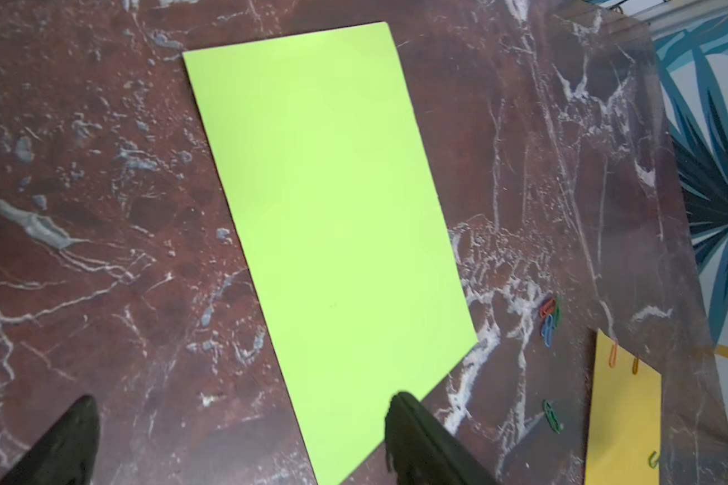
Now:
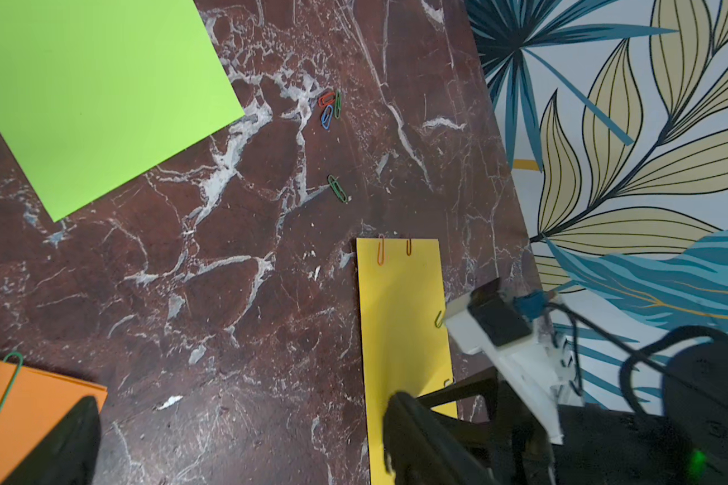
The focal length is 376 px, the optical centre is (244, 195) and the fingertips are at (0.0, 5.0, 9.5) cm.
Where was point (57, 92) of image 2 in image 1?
[335, 349]
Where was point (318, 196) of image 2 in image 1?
[534, 429]
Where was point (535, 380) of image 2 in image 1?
out of view
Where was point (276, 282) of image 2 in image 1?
out of view
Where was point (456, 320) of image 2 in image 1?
out of view
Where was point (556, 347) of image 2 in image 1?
out of view
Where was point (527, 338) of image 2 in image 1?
out of view
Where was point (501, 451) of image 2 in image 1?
out of view
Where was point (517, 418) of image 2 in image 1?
out of view
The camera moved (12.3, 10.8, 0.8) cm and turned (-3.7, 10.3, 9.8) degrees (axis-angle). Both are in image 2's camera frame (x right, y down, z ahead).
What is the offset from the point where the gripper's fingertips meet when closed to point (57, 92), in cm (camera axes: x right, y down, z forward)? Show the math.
In image 1: (335, 349)
Lens distortion: small
Without the rotation = (335, 349) rotated by (3.7, -10.3, -9.8) degrees = (286, 306)
Parallax in x = 286 - 57 = 229 px
Pixels from centre = 286 - 244 = 42 px
Depth = (focal length * move right - pixels from centre * move ahead) / parallax = (376 * 12.3 - 42 * 0.8) / 229 = (4624.8 - 33.6) / 229 = 4591.2 / 229 = 20.0 cm
Right of the camera: about -9.9 cm
Down from the camera: about -5.2 cm
From the fingertips = (right, down, depth) - fingertips = (-9.9, -5.2, 20.0) - (0.0, 5.0, 9.5) = (-9.9, -10.2, 10.5) cm
Between the fingers? no
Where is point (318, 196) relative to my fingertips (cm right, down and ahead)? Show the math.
In image 1: (534, 429)
Lens distortion: small
Without the rotation = (534, 429) rotated by (3.7, -10.3, -9.8) degrees = (459, 333)
Parallax in x = 459 - 318 = 141 px
Pixels from centre = 459 - 244 = 215 px
Depth = (focal length * move right - pixels from centre * move ahead) / parallax = (376 * 12.3 - 215 * 0.8) / 141 = (4624.8 - 172) / 141 = 4452.8 / 141 = 31.6 cm
Right of the camera = (x - centre x) * depth / focal length = (318 - 244) * 31.6 / 376 = 6.2 cm
Down from the camera = (y - centre y) * depth / focal length = (196 - 195) * 31.6 / 376 = 0.1 cm
From the fingertips = (right, down, depth) - fingertips = (6.2, 0.1, 31.6) - (0.0, 5.0, 9.5) = (6.2, -4.9, 22.1) cm
Between the fingers? no
